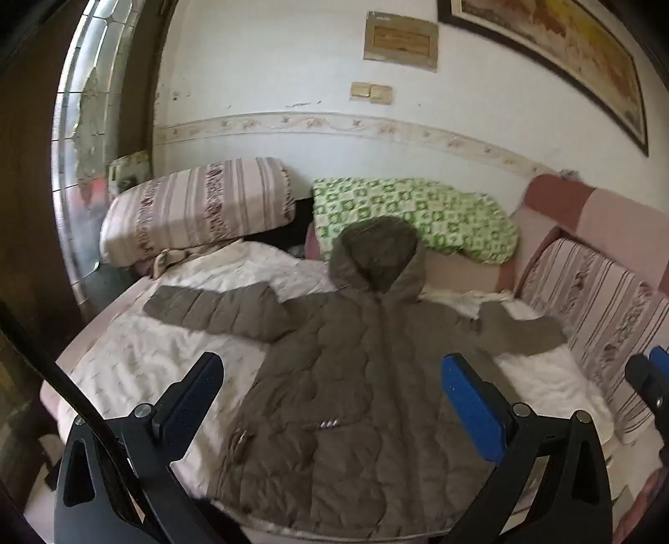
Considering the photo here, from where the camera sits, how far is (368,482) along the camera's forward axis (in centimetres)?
25.6

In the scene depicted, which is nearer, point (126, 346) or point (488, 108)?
point (126, 346)

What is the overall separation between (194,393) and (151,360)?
47.7 cm

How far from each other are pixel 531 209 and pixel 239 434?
1.305 m

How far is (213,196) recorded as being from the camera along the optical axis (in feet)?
2.539

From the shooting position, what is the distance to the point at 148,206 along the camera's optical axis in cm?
73.3

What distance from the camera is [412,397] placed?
400 mm

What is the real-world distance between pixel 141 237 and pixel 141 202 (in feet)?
0.510

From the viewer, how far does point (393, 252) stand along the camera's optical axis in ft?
2.396

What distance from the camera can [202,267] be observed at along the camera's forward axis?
2.518ft

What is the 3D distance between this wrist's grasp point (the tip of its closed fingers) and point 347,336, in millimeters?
415

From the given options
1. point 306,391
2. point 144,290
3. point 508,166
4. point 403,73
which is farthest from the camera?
point 508,166

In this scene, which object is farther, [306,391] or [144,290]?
[144,290]

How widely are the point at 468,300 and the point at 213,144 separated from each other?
126.0 centimetres

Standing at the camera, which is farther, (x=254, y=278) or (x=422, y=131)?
(x=422, y=131)

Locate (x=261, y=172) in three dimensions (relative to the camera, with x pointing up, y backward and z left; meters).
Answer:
(0.380, -0.837, 0.255)

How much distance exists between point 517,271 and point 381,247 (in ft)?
1.998

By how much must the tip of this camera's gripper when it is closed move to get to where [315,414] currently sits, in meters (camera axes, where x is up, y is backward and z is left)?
(-0.174, -0.229, 0.027)

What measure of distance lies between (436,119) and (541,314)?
2.863ft

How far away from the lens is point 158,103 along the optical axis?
2.706 ft

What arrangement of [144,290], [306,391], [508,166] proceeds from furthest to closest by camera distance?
[508,166], [144,290], [306,391]

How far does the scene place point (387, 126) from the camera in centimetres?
90.7

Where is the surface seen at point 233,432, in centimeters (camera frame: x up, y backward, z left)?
(-21.6, -29.8, 14.0)

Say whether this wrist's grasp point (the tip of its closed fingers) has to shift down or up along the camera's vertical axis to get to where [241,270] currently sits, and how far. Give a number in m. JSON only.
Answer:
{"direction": "up", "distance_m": 0.065}

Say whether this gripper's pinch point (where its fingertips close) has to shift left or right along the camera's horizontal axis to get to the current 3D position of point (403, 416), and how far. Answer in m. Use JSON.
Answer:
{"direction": "right", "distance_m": 0.114}

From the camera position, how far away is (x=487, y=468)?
0.260 meters

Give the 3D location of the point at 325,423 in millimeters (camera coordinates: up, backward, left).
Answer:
(-217, -346, 12)
